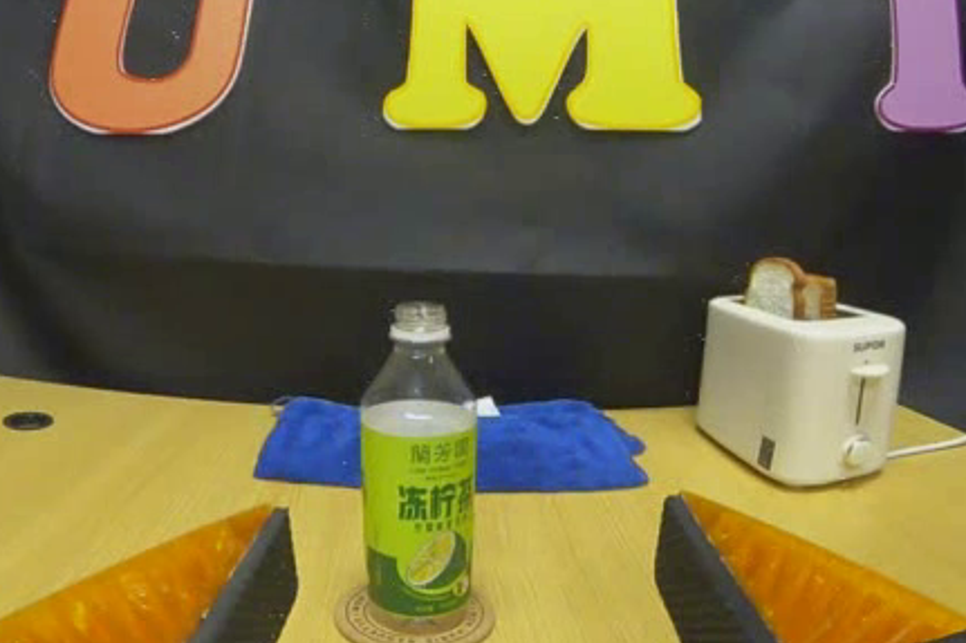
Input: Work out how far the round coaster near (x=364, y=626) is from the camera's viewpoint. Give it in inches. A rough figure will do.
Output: Roughly 13 in
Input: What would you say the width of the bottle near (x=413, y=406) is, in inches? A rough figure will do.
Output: Roughly 2 in
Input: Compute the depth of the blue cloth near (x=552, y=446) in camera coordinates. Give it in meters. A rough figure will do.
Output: Roughly 0.57 m
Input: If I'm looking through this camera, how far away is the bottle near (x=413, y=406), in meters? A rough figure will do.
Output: Roughly 0.31 m
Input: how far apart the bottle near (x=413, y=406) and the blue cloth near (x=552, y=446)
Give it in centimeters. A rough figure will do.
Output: Roughly 30 cm
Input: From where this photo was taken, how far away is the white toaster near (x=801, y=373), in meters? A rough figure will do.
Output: Roughly 0.49 m
